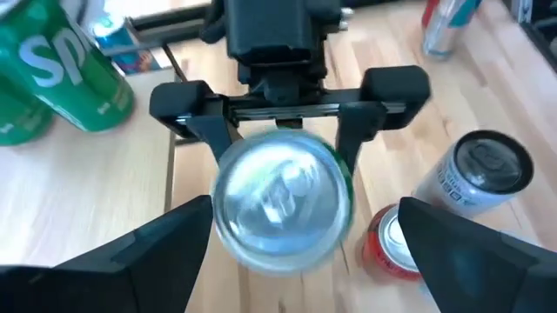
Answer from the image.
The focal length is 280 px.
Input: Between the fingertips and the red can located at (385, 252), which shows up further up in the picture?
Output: The fingertips are further up in the picture.
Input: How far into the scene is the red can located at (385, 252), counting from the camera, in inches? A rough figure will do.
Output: The camera is 9 inches from the red can located at (385, 252).
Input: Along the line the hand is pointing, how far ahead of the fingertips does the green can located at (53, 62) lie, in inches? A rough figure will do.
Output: About 4 inches, forward only.
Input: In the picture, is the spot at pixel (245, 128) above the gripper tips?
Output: Yes.
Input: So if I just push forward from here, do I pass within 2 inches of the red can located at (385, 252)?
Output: No.
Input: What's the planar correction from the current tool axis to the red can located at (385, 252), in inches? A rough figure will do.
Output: To center the red can located at (385, 252) on the tool axis, the gripper moves 3 inches right and 4 inches down.
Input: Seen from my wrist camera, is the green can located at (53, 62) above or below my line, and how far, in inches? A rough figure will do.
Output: Offset is 2 inches up.
